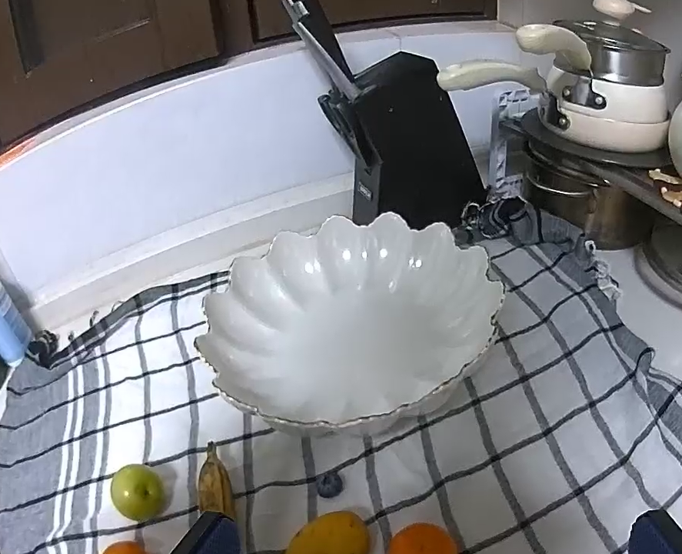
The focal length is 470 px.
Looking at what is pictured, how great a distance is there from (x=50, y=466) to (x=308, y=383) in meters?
0.307

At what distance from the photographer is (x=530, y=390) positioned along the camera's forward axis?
392mm

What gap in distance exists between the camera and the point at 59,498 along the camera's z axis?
0.382m

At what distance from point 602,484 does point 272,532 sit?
0.870 feet

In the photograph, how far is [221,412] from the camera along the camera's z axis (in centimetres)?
43.5

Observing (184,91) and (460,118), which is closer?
(184,91)

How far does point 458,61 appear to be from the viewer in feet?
1.995

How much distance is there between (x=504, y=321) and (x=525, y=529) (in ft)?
0.755

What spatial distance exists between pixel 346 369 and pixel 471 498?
171 mm

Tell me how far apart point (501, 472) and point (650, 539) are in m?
0.285

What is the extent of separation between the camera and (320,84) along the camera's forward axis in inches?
22.95

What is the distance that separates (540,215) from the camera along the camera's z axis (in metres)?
0.556

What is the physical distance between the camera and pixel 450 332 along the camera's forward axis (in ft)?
1.459

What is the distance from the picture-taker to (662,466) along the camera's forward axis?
29.7 cm

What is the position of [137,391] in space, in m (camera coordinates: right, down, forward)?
(-0.229, 0.113, 0.481)

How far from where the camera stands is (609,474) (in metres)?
0.309

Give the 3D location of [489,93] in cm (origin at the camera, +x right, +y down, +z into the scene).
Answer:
(18.5, -25.5, 58.7)

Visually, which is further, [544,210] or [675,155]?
[544,210]

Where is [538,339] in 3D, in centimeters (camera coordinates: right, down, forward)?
(19.4, 5.9, 43.8)

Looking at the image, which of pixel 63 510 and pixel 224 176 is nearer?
pixel 63 510

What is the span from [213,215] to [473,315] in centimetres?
38.9

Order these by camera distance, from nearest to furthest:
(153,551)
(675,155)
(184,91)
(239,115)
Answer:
(153,551)
(675,155)
(184,91)
(239,115)

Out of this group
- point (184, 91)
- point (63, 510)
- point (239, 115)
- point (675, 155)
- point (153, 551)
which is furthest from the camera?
point (239, 115)
